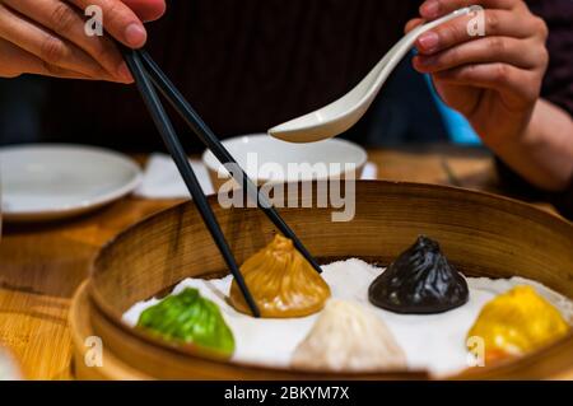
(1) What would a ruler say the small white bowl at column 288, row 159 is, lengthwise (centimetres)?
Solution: 11.7 centimetres.
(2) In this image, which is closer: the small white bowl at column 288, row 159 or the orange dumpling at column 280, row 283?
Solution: The orange dumpling.
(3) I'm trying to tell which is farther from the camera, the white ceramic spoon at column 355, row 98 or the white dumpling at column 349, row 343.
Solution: The white ceramic spoon.
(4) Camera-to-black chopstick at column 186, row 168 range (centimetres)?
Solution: 58.4 centimetres.
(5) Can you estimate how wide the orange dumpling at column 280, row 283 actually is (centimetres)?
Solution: 4.9 centimetres.
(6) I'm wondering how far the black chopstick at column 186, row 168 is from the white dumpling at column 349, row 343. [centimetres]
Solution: 12.8 centimetres.
